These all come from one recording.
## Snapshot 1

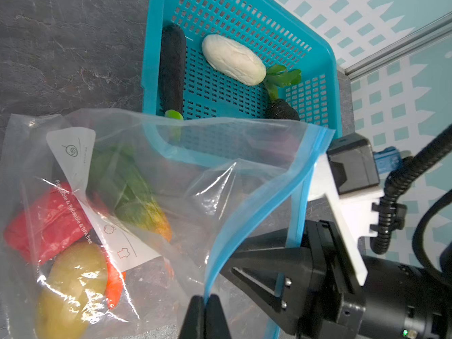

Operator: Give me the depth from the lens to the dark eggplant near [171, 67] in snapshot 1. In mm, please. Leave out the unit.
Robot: 320
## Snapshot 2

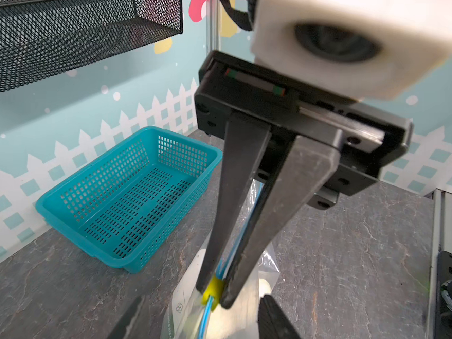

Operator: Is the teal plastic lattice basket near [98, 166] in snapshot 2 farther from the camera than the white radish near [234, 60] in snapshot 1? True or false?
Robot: true
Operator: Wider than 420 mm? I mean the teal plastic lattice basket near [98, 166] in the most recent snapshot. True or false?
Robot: false
